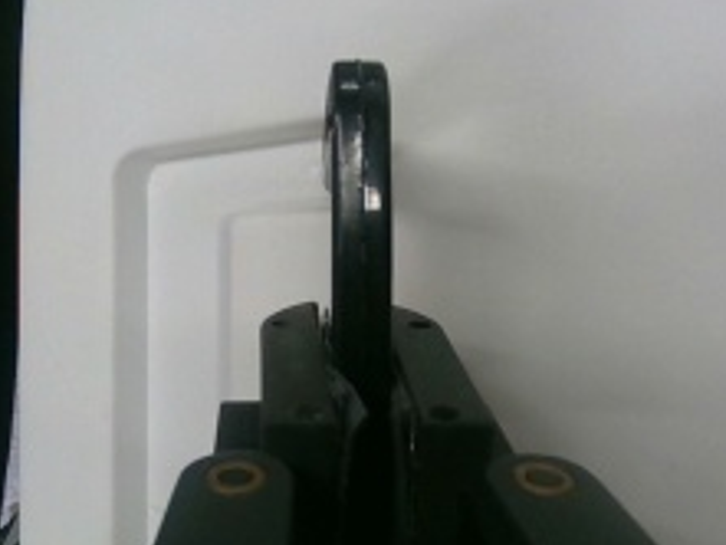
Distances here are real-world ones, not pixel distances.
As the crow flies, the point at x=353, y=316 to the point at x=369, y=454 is 17 millimeters.
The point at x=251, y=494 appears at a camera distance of 68 millimeters.
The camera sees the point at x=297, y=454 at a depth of 77 millimeters.
